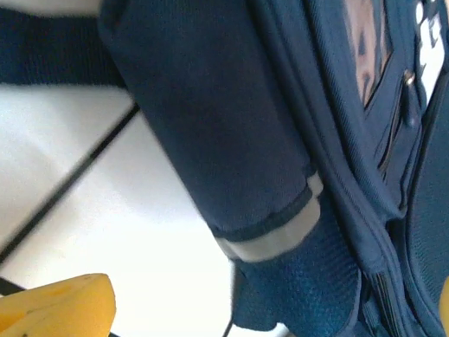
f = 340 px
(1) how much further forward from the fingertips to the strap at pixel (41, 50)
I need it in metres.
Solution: 0.044 m.
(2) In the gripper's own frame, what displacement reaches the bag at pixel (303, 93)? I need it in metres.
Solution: Right: 0.010 m, up: 0.041 m and forward: 0.055 m.
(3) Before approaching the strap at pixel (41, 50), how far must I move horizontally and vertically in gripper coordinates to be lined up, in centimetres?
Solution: Left: 7.5 cm and up: 5.8 cm.
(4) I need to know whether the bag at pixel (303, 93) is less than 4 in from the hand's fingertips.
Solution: Yes.
